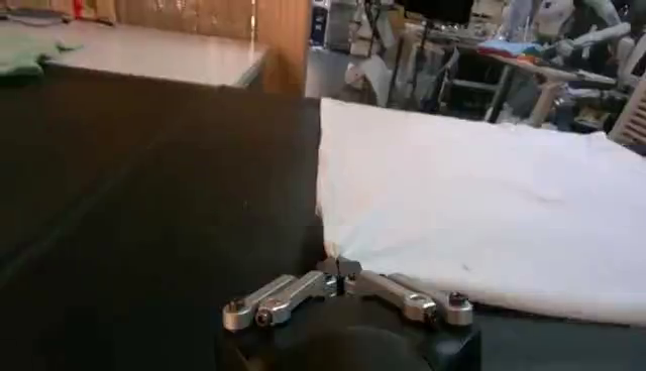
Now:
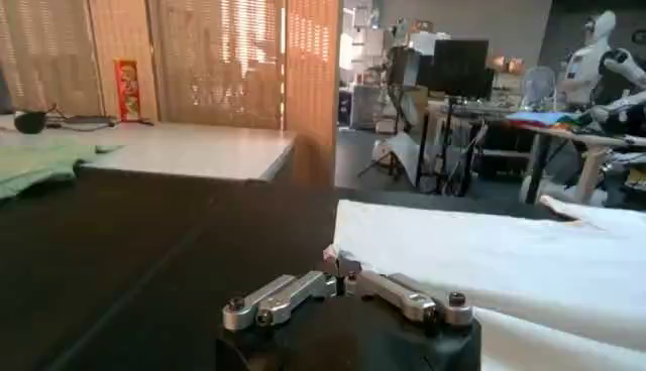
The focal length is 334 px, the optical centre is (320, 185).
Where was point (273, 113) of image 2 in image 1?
[242, 23]
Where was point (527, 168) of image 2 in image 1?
[492, 101]
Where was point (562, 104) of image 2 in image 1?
[533, 35]
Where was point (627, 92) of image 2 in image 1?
[594, 27]
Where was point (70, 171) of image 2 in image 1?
[36, 66]
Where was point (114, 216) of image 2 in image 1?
[92, 110]
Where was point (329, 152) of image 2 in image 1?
[300, 72]
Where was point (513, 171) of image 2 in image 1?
[478, 103]
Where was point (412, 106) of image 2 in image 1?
[388, 27]
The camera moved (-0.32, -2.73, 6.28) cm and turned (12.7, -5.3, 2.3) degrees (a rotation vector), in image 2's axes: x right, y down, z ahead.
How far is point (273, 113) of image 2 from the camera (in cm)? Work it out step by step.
In image 1: (242, 23)
Lens distortion: small
Without the rotation = (242, 23) rotated by (-12.7, 5.3, -2.3) degrees = (274, 111)
Disparity in y = 111 − 113 = -2 px, too small to triangulate
Estimated depth ≈ 131.2 cm
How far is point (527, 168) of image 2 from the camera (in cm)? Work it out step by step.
In image 1: (492, 101)
Lens distortion: small
Without the rotation = (492, 101) rotated by (-12.7, 5.3, -2.3) degrees = (524, 167)
Disparity in x = 524 − 527 = -3 px, too small to triangulate
Estimated depth ≈ 374.3 cm
